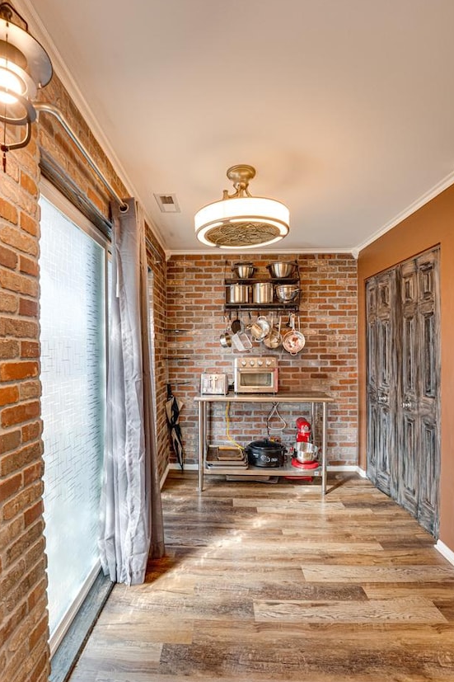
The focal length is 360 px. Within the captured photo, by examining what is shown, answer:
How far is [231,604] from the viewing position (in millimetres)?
1815

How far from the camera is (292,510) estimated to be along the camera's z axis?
294 cm

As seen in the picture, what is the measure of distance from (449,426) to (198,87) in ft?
7.80

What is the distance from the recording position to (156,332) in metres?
3.38

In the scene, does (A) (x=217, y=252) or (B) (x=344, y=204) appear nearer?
(B) (x=344, y=204)

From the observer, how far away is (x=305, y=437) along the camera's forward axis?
3.61m

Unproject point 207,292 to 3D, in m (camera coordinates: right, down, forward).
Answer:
(-0.22, -0.52, 3.92)

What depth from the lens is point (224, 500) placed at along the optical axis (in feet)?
10.2

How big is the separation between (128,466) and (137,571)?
0.61 m

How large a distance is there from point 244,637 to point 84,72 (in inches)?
99.5

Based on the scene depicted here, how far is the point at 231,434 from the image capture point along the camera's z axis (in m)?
3.86

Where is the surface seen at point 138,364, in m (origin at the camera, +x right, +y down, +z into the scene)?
(-0.49, 0.13, 1.95)

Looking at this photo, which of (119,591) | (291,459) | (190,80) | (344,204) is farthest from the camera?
(291,459)

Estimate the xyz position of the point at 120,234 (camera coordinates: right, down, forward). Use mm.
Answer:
(-599, -591, 2011)

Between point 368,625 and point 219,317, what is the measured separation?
2843 mm

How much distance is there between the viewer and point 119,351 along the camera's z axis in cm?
193

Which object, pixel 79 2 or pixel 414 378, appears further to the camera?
pixel 414 378

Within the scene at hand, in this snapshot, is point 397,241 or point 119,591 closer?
point 119,591

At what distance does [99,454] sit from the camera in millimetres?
2138

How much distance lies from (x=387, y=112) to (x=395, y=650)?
7.99ft

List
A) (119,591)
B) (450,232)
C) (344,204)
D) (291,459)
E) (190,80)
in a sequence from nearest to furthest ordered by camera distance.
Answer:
(190,80) → (119,591) → (450,232) → (344,204) → (291,459)

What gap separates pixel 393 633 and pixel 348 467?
7.48 feet

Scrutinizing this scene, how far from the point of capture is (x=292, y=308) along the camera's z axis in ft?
12.9
